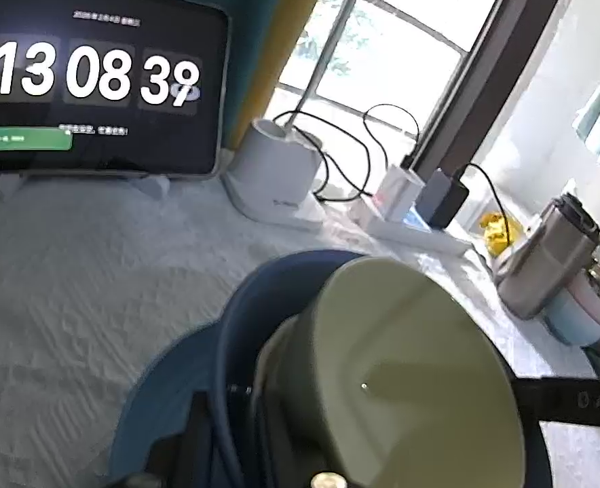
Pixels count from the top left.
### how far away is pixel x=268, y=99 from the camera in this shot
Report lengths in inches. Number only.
17.9

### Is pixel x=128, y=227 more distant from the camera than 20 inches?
No.

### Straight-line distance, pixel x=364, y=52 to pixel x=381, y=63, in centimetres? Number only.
12.5

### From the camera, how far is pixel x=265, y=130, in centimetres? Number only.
42.4

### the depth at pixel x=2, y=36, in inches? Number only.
9.4

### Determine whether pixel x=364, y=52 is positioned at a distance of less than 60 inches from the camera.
No.

